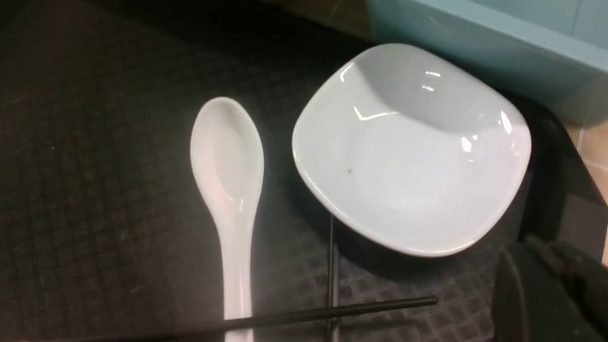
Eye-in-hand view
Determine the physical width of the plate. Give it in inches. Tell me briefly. 5.1 inches or so.
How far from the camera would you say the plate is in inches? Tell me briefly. Depth: 13.3 inches.
